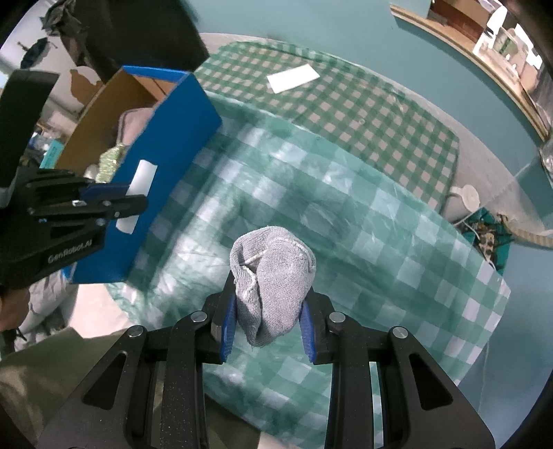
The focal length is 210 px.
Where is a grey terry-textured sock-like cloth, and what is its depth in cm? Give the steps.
Pixel: (273, 267)
Opposite edges: (235, 290), (313, 279)
Size in pixels = √((313 - 235)² + (290 - 279)²) = 79 px
Actual size ≈ 3.8 cm
Distance from the camera = focal length · actual size / size in pixels = 210 · 3.8 / 79 = 10.1 cm
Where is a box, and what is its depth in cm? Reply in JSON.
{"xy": [183, 122], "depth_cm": 23.1}
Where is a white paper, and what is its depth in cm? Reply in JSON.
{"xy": [281, 81], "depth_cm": 69.4}
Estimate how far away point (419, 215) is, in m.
0.22
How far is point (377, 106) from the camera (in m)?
0.60
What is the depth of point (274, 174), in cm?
26.8
